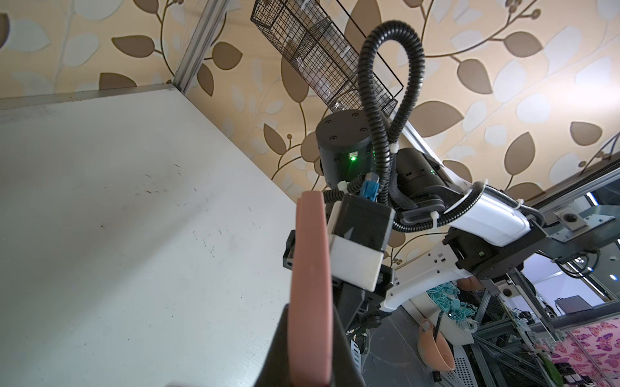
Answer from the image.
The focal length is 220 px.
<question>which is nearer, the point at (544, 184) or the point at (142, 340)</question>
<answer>The point at (142, 340)</answer>
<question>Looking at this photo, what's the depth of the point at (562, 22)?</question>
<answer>477 millimetres</answer>
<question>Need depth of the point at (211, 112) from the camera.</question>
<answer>742 millimetres</answer>
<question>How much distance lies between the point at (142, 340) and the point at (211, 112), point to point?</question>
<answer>641 millimetres</answer>
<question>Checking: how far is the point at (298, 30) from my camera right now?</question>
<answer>543 millimetres</answer>
